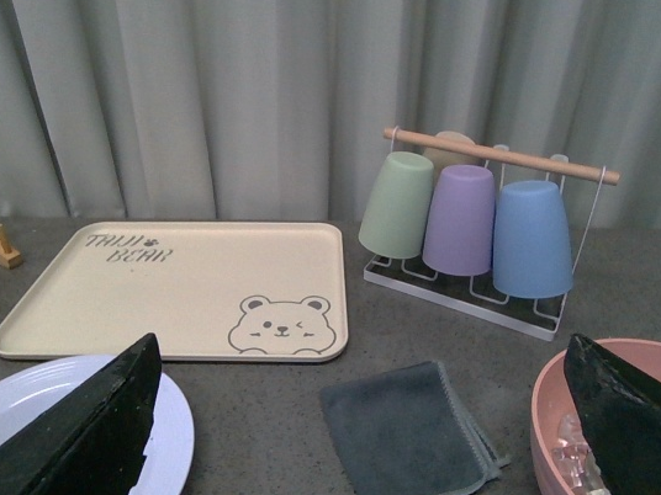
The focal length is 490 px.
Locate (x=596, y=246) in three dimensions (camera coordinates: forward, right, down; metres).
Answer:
(0.717, 0.382, -0.001)

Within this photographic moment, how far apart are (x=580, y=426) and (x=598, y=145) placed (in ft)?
2.434

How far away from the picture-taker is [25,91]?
659 mm

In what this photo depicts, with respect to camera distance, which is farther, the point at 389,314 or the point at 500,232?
the point at 389,314

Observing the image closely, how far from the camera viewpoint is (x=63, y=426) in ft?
0.224

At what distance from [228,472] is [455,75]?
0.557 metres

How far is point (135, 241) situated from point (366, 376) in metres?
0.402

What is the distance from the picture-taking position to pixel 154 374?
9.4 centimetres

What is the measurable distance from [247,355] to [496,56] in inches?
19.92

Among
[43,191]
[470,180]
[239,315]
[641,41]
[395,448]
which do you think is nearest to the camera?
[395,448]

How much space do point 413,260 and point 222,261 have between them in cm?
25.4

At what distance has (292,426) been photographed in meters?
0.438

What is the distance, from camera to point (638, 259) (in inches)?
27.09

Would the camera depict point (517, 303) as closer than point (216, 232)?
Yes

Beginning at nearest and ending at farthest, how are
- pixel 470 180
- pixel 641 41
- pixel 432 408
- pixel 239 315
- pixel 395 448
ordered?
1. pixel 395 448
2. pixel 432 408
3. pixel 470 180
4. pixel 239 315
5. pixel 641 41

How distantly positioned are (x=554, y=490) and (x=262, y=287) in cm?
38.6

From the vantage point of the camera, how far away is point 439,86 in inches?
27.02

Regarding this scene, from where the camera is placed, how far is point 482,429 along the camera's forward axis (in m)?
0.439

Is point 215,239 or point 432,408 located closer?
point 432,408

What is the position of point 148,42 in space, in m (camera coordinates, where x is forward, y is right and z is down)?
(0.606, -0.231, -0.261)

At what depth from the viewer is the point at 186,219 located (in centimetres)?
74.7

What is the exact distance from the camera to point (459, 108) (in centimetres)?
68.4

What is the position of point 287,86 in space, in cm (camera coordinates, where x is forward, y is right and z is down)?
(64.2, -5.7, -21.3)
